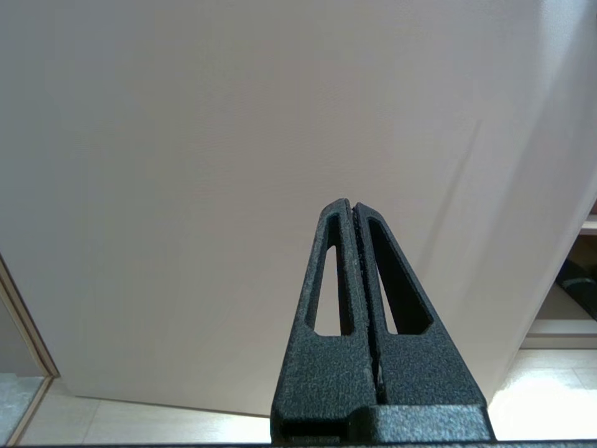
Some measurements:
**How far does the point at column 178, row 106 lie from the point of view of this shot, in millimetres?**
527 mm, roughly.

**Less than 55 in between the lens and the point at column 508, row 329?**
yep

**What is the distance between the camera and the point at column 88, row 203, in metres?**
Its depth is about 0.631 m.

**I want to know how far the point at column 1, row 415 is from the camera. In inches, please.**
It's about 34.9 in away.

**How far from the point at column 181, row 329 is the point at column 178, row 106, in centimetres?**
Estimated: 43.1 cm.

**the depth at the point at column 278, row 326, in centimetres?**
It's 73.8 cm away.

